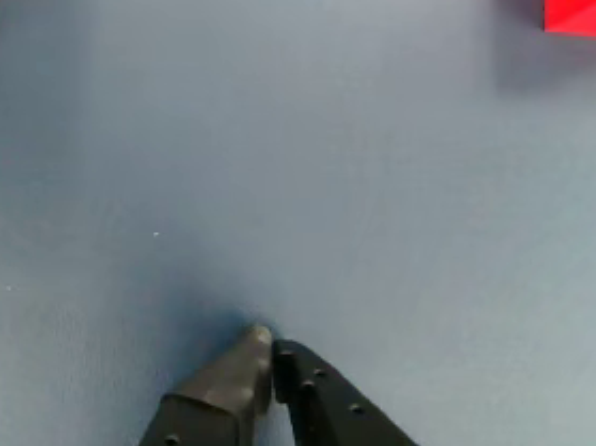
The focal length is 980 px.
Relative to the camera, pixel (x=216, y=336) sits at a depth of 15.7 cm.
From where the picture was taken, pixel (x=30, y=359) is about 15.5 cm away.
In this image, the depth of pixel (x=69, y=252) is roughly 15.6 cm.
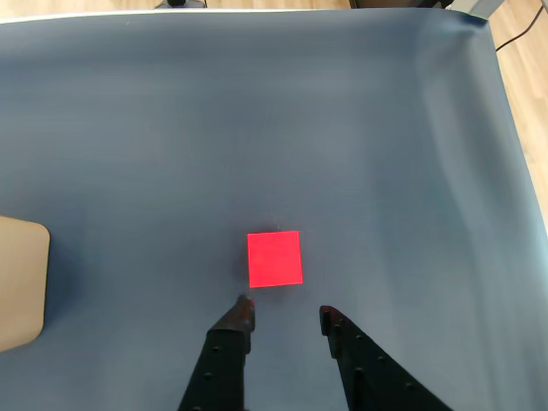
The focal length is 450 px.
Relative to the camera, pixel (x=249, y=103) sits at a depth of 25.1 cm.
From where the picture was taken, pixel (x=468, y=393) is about 21.4 cm away.
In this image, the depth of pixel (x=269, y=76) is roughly 25.4 cm.
